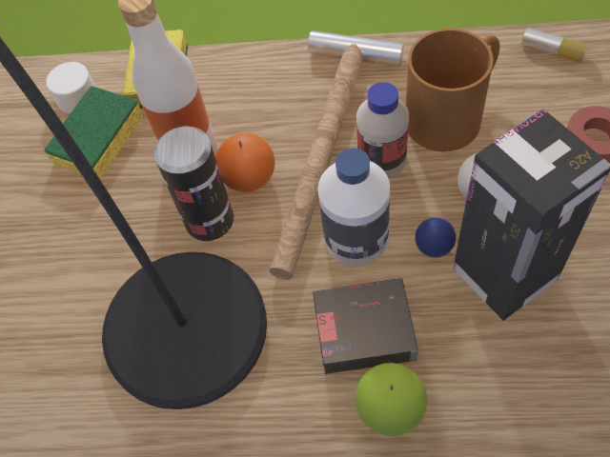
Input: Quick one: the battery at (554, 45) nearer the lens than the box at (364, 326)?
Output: Nope
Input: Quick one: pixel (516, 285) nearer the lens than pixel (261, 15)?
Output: Yep
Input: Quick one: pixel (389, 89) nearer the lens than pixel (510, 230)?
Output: Nope
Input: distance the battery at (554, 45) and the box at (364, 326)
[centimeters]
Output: About 40.9 cm
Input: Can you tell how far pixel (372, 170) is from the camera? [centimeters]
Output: About 66.2 cm
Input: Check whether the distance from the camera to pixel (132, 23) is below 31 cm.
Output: Nope
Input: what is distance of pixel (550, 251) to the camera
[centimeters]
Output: About 62.1 cm
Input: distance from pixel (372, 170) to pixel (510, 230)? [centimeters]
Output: About 13.8 cm
